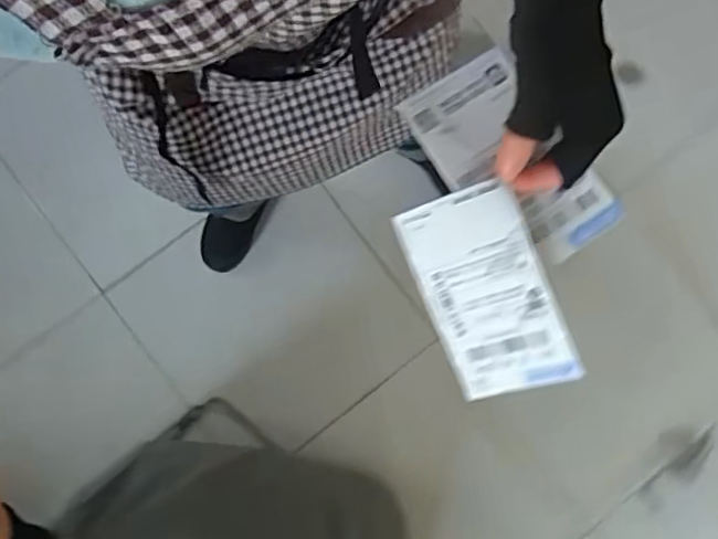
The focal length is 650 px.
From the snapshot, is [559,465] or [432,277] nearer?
[432,277]

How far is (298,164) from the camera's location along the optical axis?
2.591ft

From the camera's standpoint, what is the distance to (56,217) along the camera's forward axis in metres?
1.298

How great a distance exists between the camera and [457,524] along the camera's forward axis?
50.90 inches

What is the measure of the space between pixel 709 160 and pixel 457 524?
3.046 ft

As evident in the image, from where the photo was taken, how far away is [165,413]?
1275 mm

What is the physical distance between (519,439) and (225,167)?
928 mm

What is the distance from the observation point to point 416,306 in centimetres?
135.9

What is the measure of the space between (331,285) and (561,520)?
66.9cm

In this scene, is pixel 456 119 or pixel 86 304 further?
pixel 86 304

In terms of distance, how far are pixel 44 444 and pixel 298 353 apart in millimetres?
489

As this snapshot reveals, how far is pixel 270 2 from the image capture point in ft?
0.945

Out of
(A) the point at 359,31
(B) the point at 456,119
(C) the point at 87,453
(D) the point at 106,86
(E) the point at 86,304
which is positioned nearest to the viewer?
(B) the point at 456,119

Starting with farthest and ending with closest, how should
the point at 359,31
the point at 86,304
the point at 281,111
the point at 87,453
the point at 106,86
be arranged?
the point at 86,304
the point at 87,453
the point at 281,111
the point at 106,86
the point at 359,31

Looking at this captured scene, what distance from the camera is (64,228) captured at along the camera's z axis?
4.272 feet

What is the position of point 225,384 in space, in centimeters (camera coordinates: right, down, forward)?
(-27.2, 23.6, 133.3)

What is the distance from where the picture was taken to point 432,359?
4.534 feet

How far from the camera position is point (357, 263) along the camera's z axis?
4.450ft

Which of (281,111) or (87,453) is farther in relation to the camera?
(87,453)

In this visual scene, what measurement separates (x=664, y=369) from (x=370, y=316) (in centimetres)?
62.5

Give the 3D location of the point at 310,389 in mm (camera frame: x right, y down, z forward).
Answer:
(-97, 241, 1311)

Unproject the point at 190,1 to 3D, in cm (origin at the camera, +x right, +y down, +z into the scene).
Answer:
(-6.7, -10.7, 26.1)

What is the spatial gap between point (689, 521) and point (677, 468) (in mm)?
118
